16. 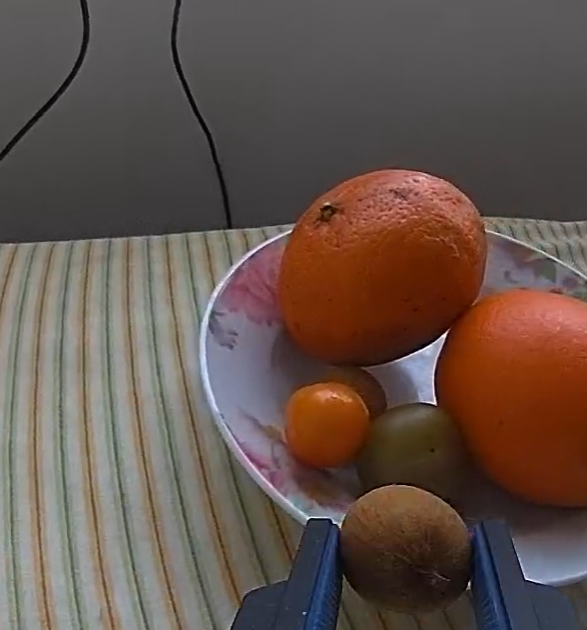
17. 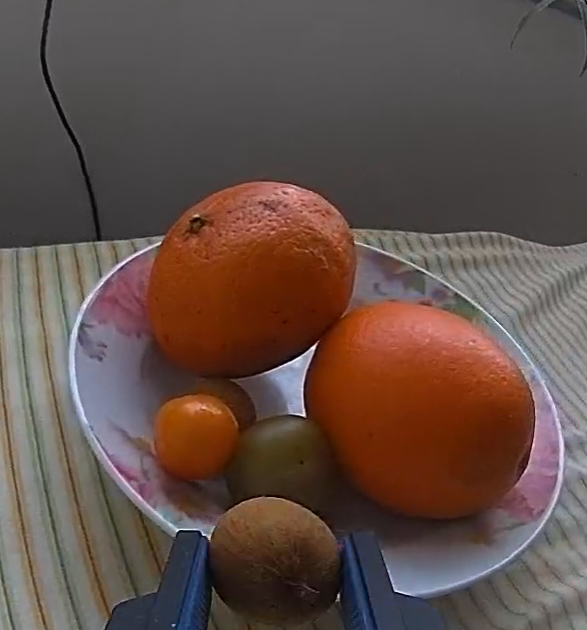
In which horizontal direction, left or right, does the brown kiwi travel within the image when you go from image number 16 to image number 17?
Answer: left
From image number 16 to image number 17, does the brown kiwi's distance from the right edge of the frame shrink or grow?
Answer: grow
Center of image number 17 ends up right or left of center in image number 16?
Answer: right
